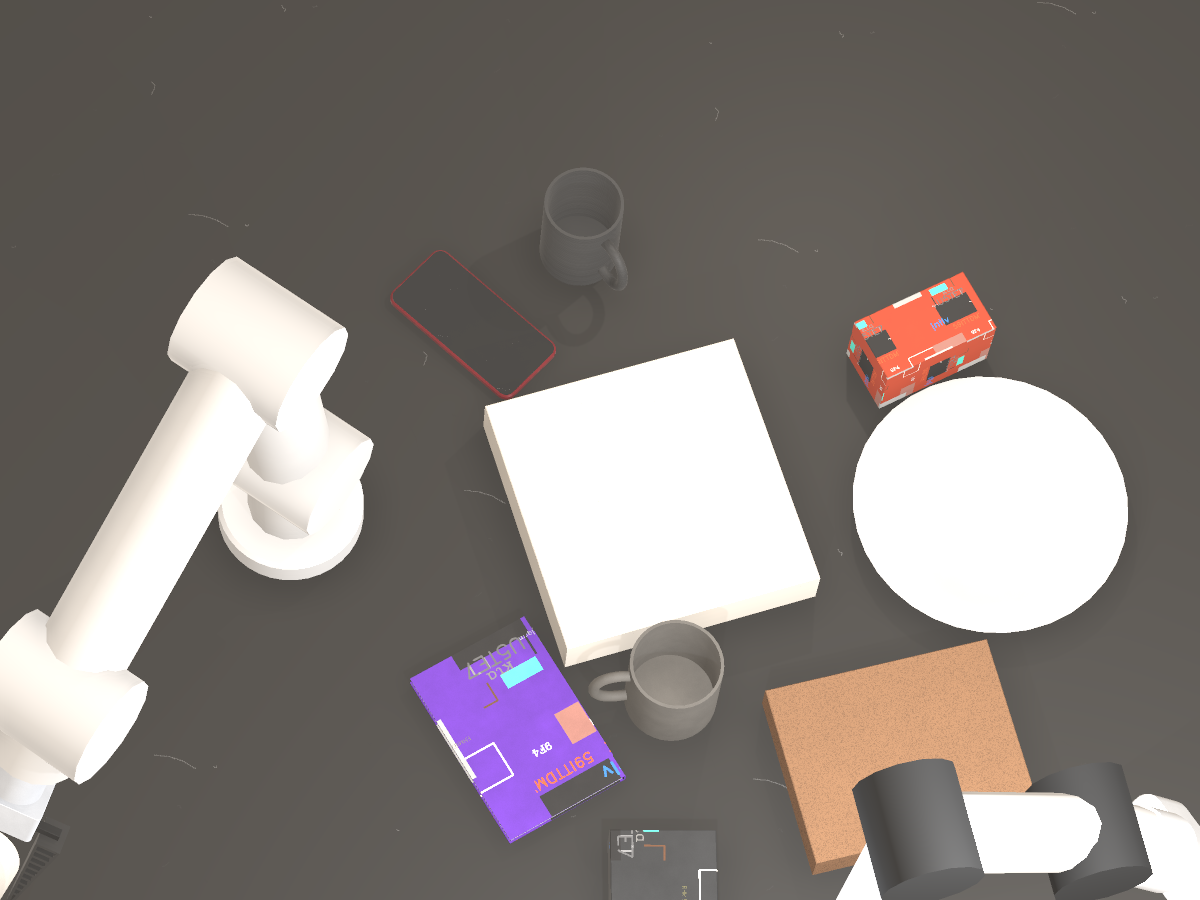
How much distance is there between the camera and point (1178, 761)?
14.238 ft

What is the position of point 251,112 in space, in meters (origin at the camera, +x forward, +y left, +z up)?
(4.549, 0.341, 0.331)

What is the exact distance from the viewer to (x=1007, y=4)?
182.80 inches

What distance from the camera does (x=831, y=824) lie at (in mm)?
4258

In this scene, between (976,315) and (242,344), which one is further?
(976,315)

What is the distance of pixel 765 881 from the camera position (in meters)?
4.27

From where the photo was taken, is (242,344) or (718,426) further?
(718,426)

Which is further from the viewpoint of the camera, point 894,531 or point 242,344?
point 894,531

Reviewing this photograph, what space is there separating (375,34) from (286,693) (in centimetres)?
69.7

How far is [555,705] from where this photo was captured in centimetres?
431.5

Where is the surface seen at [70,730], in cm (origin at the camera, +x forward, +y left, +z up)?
(390.8, 44.6, -23.6)

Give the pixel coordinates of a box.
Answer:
(921, 339)

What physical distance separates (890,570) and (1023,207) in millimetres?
419

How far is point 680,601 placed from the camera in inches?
170.13

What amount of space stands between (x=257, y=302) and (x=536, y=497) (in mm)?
536

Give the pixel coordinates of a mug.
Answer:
(583, 229)

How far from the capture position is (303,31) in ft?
15.05

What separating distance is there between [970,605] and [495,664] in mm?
452

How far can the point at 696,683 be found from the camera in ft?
14.23
